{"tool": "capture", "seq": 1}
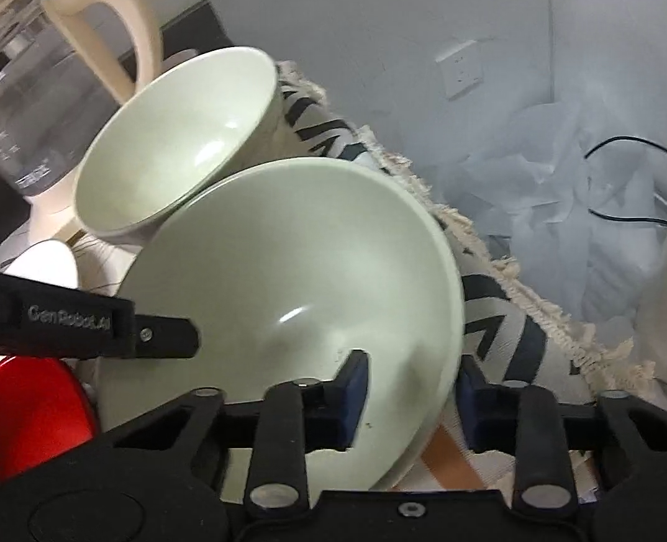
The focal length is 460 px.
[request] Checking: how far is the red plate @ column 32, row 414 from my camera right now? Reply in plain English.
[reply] It's 0.213m away.
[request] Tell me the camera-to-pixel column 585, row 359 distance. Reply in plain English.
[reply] 0.183m, roughly.
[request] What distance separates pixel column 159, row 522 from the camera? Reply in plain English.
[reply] The depth is 0.051m.
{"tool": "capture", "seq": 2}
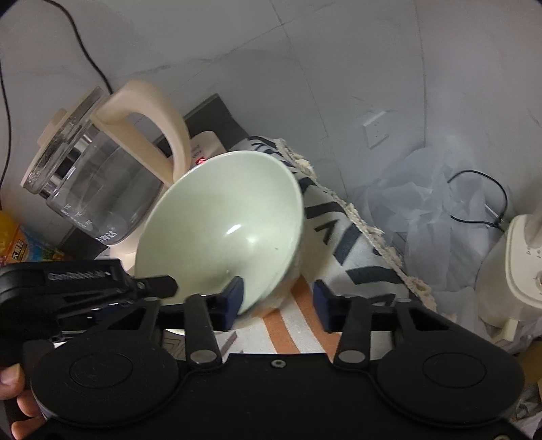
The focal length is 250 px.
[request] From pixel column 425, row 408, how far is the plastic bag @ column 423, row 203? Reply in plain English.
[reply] 0.693m
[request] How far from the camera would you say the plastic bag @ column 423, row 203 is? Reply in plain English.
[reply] The depth is 0.612m.
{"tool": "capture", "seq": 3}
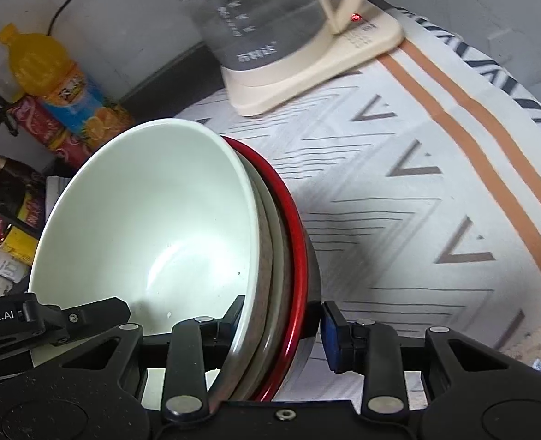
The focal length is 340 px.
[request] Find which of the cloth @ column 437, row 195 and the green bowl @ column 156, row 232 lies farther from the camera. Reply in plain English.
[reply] I'd go with the cloth.
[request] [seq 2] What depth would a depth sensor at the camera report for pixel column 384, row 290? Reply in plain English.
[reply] The camera is 0.165m from pixel column 384, row 290.
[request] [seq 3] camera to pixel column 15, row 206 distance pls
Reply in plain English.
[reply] Close to 0.380m.
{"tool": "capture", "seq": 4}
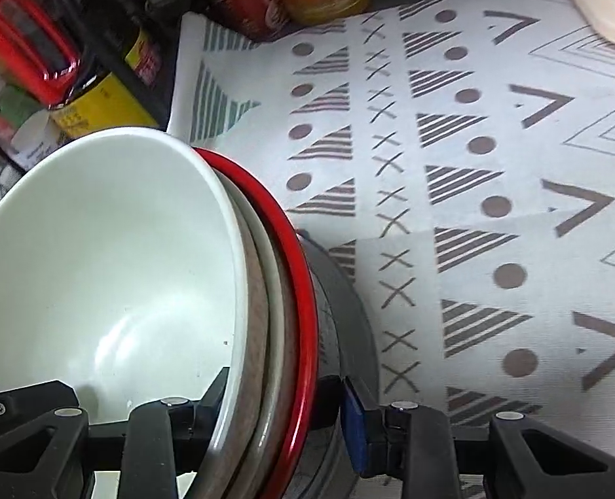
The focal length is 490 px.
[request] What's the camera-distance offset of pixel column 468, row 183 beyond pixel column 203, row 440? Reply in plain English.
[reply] Around 0.177m, I think.
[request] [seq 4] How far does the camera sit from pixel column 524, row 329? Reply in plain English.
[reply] It's 0.220m away.
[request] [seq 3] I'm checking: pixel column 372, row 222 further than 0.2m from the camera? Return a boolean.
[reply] True
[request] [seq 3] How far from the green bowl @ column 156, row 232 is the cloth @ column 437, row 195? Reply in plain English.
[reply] 0.201m or so.
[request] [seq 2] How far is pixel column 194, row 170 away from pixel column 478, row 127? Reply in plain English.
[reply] It comes to 0.693m.
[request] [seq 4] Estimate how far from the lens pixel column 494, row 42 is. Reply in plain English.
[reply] Its depth is about 0.311m.
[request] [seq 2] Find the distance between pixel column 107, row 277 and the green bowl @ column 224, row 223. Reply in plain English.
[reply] I get 0.111m.
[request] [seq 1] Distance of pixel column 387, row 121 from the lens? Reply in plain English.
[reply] It's roughly 0.698m from the lens.
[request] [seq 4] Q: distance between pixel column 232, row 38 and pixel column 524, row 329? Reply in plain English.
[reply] About 0.315m apart.
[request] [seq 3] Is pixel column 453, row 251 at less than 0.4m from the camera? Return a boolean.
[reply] True
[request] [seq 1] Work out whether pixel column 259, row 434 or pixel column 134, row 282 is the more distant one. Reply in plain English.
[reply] Pixel column 134, row 282 is deeper.
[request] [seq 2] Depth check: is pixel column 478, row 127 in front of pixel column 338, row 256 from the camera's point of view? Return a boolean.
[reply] False
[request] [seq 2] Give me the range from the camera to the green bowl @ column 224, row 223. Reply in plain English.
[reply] I'd estimate 0.215m.
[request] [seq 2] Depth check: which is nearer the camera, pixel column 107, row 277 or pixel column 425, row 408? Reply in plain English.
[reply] It looks like pixel column 425, row 408 is nearer.
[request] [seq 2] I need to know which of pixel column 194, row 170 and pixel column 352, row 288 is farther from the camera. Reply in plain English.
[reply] The farther one is pixel column 194, row 170.
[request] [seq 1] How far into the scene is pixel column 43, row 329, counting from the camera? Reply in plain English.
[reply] Its depth is about 0.121m.
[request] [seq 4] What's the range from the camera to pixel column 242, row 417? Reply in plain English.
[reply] It's roughly 0.093m from the lens.
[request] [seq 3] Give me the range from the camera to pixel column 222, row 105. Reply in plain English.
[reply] About 0.414m.
